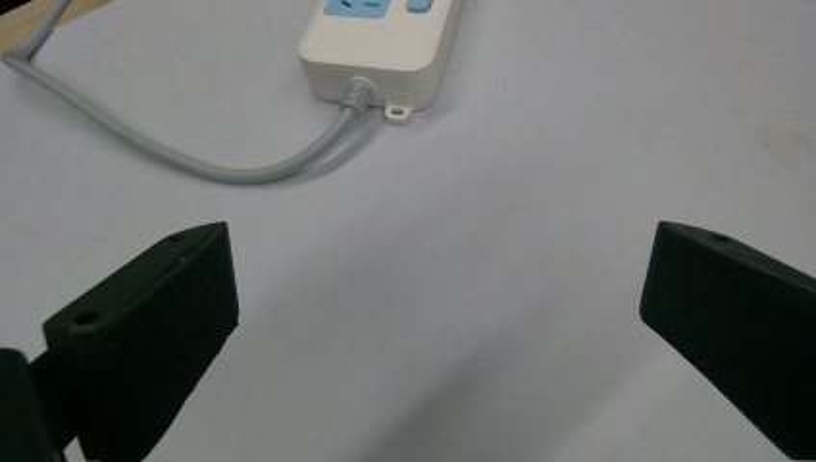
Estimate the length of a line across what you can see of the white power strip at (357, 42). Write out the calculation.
Physical size ≈ 7.2 cm
Edges: (308, 29), (444, 66)
Size in the image = sqrt((444 - 308)^2 + (66 - 29)^2) = 141 px
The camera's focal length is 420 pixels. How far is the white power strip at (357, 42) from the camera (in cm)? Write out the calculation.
Distance = focal length * physical size / size in the image = 420 * 7.2 / 141 = 21.4 cm
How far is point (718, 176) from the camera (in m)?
0.19
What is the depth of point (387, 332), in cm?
16.7
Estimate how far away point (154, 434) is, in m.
0.07
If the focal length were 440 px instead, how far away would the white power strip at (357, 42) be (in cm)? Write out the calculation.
Distance = focal length * physical size / size in the image = 440 * 7.2 / 141 = 22.5 cm
